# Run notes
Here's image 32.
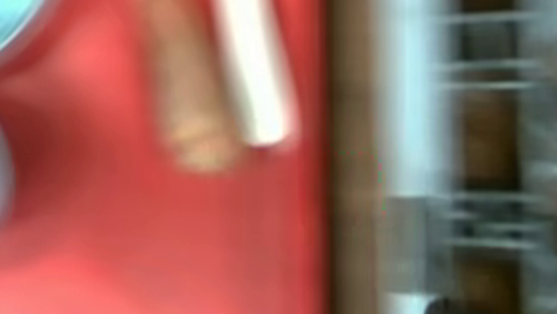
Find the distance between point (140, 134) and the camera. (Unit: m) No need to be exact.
about 0.32m
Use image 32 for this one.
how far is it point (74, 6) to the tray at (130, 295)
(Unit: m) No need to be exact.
about 0.15m
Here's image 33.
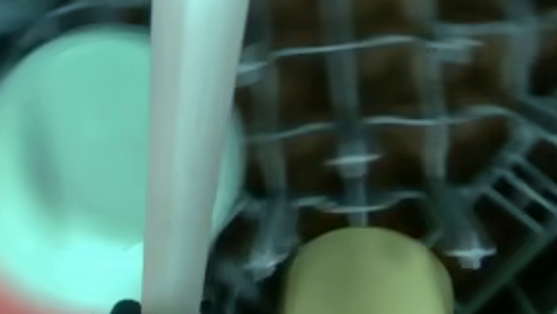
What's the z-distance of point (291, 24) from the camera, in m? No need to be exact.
about 0.32m
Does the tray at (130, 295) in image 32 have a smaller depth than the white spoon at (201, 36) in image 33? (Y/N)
N
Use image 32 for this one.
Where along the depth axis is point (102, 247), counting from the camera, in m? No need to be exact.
about 0.34m
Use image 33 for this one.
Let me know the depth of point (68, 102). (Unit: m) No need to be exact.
about 0.23m
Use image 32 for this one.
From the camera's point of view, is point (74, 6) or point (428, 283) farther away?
point (74, 6)
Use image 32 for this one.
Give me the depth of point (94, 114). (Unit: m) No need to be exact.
about 0.33m
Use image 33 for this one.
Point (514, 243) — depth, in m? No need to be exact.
about 0.33m
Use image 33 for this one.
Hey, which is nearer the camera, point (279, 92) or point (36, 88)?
point (36, 88)
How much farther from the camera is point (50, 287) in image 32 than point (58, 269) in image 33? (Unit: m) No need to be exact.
0.12m
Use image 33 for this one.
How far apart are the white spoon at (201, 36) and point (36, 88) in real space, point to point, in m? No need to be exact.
about 0.19m
